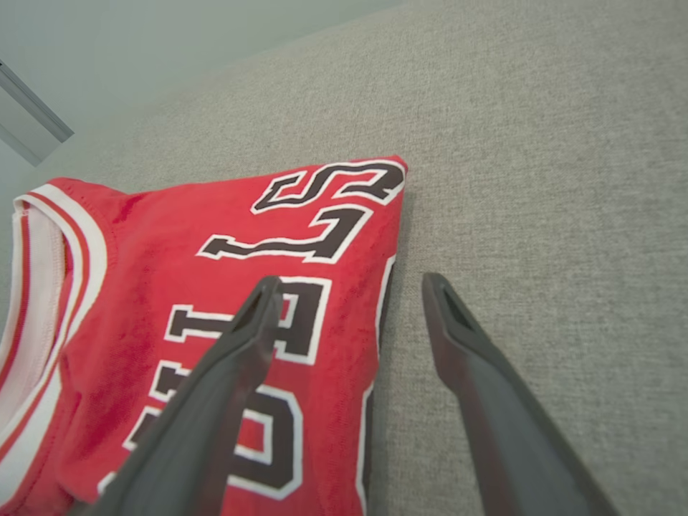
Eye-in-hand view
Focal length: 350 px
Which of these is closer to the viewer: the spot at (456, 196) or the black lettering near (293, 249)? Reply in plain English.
Looks like the black lettering near (293, 249).
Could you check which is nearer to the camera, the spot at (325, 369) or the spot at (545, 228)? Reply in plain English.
It looks like the spot at (325, 369) is nearer.
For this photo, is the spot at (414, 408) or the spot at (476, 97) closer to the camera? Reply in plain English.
Closer: the spot at (414, 408)
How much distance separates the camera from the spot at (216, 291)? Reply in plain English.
5.1 inches or so.
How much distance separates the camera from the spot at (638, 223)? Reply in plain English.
It's 4.6 inches away.
